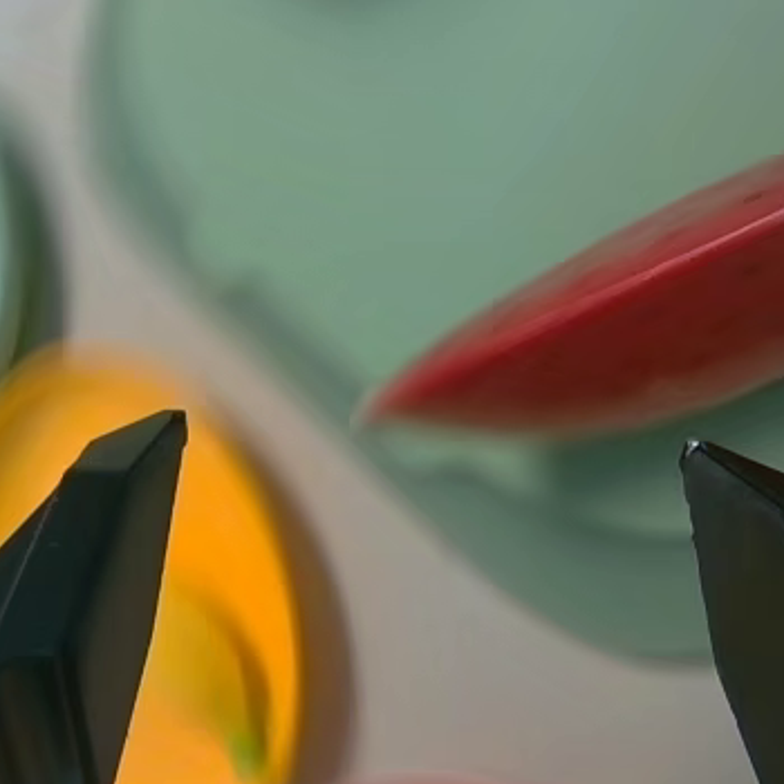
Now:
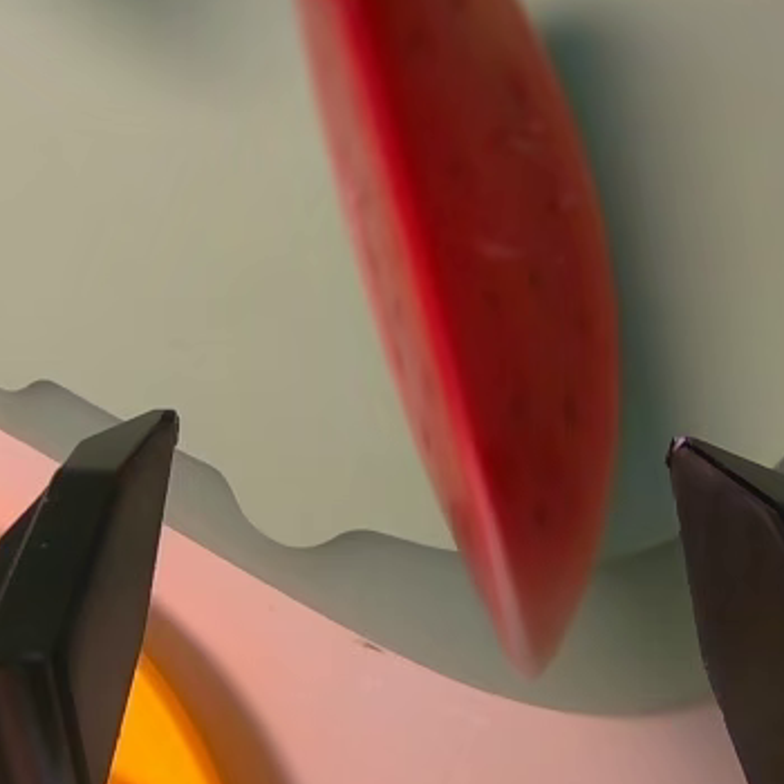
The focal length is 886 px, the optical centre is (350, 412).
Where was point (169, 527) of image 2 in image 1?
[313, 425]
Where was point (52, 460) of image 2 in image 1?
[234, 348]
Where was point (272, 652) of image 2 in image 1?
[367, 543]
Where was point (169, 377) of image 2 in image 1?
[347, 308]
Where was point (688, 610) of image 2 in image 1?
[703, 595]
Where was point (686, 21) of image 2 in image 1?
out of view
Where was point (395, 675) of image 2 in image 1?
[460, 585]
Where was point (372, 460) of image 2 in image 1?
hidden
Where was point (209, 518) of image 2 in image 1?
[348, 426]
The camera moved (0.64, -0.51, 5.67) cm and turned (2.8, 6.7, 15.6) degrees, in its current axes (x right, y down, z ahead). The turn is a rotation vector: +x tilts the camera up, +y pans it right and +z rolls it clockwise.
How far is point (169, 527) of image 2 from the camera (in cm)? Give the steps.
In image 1: (313, 425)
Lens distortion: small
With the camera's turn undone = (313, 425) rotated by (-2.8, -6.7, -15.6) degrees = (220, 492)
Shift in x = 220 − 169 = 51 px
Pixels from centre = 220 − 350 = -130 px
Depth = (focal length × move right − pixels from centre × move ahead) / shift = (886 × 0.64 − (-130) × 5.67) / 51 = (567.04 − (-737.1)) / 51 = 1304.14 / 51 = 25.6 cm
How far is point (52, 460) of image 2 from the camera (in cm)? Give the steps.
In image 1: (234, 348)
Lens distortion: small
With the camera's turn undone = (234, 348) rotated by (-2.8, -6.7, -15.6) degrees = (121, 438)
Shift in x = 121 − 52 = 69 px
Pixels from centre = 121 − 350 = -229 px
Depth = (focal length × move right − pixels from centre × move ahead) / shift = (886 × 0.64 − (-229) × 5.67) / 69 = (567.04 − (-1298.43)) / 69 = 1865.47 / 69 = 27.0 cm
